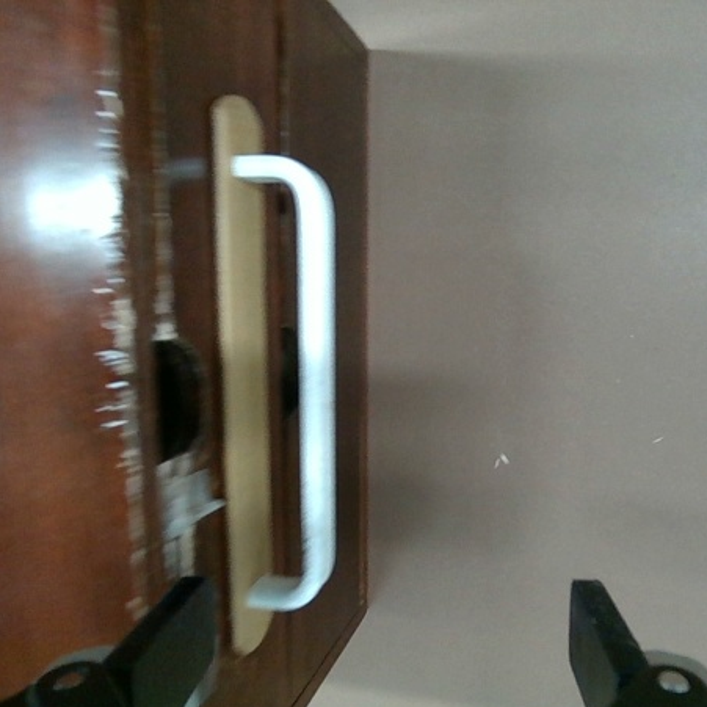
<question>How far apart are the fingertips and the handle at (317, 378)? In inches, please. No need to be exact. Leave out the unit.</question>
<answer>3</answer>
